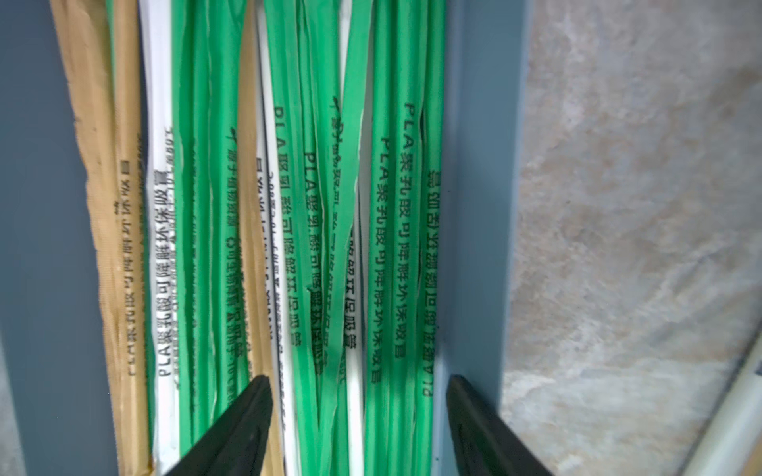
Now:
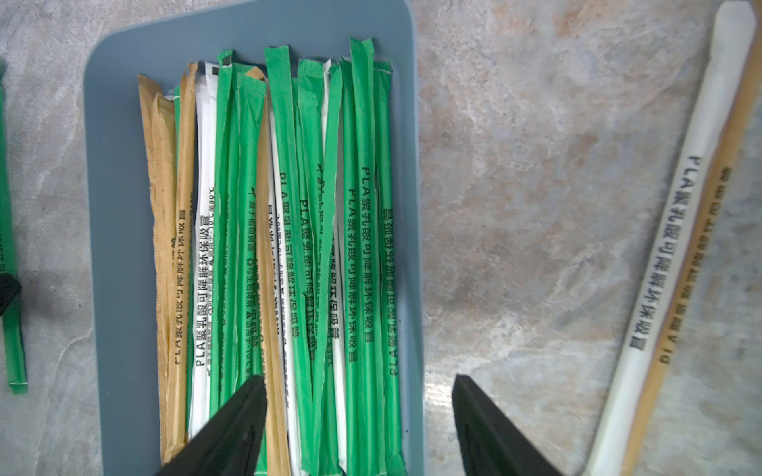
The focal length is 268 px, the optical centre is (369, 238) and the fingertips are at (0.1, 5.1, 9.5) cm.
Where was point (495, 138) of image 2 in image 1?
[603, 70]
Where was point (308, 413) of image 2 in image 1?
[312, 442]
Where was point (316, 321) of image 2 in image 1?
[325, 327]
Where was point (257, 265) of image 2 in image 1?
[241, 247]
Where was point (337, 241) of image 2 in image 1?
[358, 216]
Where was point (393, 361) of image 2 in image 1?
[427, 380]
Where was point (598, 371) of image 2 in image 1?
[698, 399]
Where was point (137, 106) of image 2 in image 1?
out of view
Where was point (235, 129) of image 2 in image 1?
[202, 28]
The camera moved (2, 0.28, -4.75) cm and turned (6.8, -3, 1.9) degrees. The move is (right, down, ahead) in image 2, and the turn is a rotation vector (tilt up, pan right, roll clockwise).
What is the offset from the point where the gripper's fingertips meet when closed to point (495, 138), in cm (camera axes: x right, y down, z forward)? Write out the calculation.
In image 1: (603, 70)
Lens distortion: small
Corrected for the turn = (603, 70) rotated by (-6.8, 3, -1.9) degrees = (607, 97)
Shift in x = 607 − 495 = 112 px
Pixels from centre = 607 − 369 = 238 px
Depth = (focal length × move right − pixels from centre × move ahead) ÷ shift = (268 × 2 − 238 × (-4.75)) ÷ 112 = (536 − (-1130.5)) ÷ 112 = 1666.5 ÷ 112 = 14.9 cm
Right of the camera ≈ 7.0 cm
Down from the camera ≈ -5.2 cm
From the fingertips = (right, down, depth) − fingertips = (7.0, -5.2, 14.9) − (0.1, 5.1, 9.5) = (6.9, -10.3, 5.4) cm
Between the fingers? no
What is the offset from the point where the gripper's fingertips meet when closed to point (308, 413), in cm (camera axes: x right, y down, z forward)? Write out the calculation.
In image 1: (312, 442)
Lens distortion: small
Corrected for the turn = (312, 442) rotated by (-6.8, 3, -1.9) degrees = (329, 497)
Shift in y = 497 − 413 = 84 px
Pixels from centre = 497 − 238 = 259 px
Depth = (focal length × move down − pixels from centre × move ahead) ÷ shift = (268 × 0.28 − 259 × (-4.75)) ÷ 84 = (75.04 − (-1230.25)) ÷ 84 = 1305.29 ÷ 84 = 15.5 cm
Right of the camera ≈ -3.5 cm
Down from the camera ≈ 9.5 cm
From the fingertips = (right, down, depth) − fingertips = (-3.5, 9.5, 15.5) − (0.1, 5.1, 9.5) = (-3.6, 4.4, 6.0) cm
Between the fingers? no
